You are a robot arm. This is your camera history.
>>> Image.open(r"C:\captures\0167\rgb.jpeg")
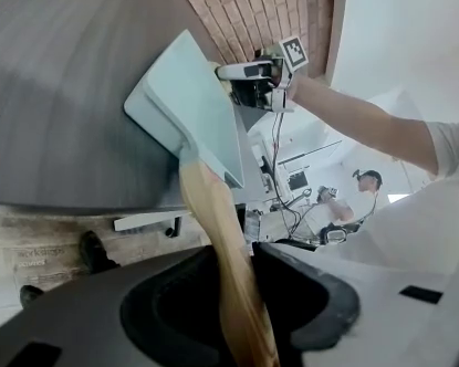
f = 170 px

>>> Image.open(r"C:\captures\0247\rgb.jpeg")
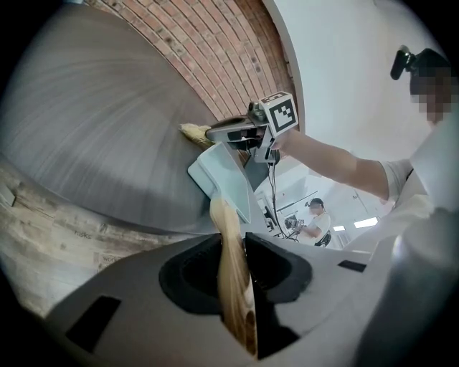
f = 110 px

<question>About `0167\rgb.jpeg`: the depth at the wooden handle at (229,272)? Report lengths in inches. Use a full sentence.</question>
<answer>The camera sees the wooden handle at (229,272) at a depth of 3.5 in.</answer>
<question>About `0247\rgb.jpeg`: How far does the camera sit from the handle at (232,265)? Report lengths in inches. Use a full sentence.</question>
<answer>The camera sees the handle at (232,265) at a depth of 3.1 in.</answer>
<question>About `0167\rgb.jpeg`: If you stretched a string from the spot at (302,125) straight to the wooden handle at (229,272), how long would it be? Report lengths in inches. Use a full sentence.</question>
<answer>From the spot at (302,125) to the wooden handle at (229,272) it is 64.6 in.</answer>
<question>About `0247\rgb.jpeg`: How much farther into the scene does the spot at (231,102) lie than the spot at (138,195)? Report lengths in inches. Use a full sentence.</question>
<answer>Along the depth axis, the spot at (231,102) lies beyond the spot at (138,195) by 23.0 in.</answer>
